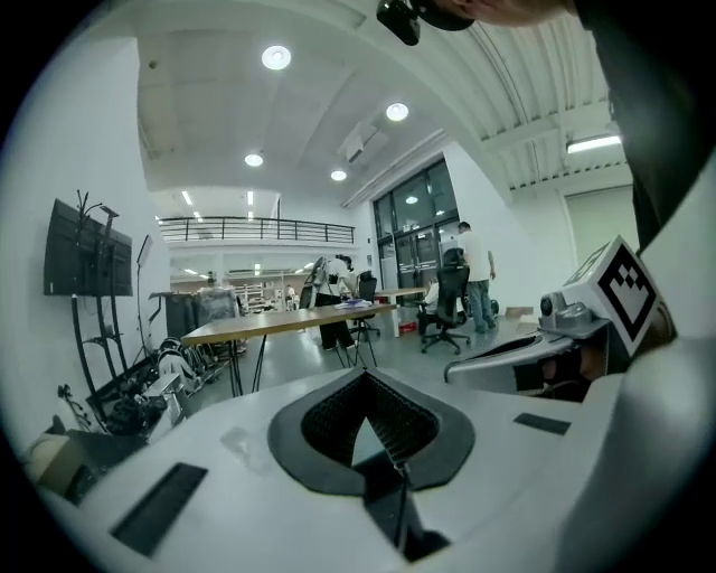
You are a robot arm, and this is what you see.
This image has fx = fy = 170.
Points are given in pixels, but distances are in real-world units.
Euclidean pixel (429, 144)–pixel (477, 198): 2.02 m.
pixel (395, 261) depth: 5.78 m.
pixel (477, 198) distance from lens: 3.03 m.
